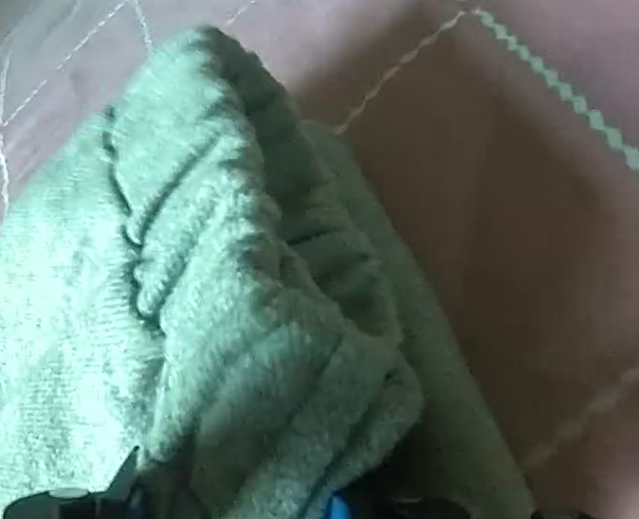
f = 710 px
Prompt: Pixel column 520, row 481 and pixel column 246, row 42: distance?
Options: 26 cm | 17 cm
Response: 26 cm

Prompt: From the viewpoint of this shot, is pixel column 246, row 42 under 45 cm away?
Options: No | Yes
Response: Yes

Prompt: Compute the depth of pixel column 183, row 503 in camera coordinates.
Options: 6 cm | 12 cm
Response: 12 cm

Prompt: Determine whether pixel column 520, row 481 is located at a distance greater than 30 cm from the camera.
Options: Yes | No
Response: No

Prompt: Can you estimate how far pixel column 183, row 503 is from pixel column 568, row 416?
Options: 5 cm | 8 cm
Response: 8 cm

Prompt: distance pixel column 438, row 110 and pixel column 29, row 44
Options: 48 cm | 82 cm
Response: 48 cm

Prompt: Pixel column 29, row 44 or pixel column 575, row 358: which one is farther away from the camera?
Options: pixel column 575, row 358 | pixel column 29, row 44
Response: pixel column 29, row 44

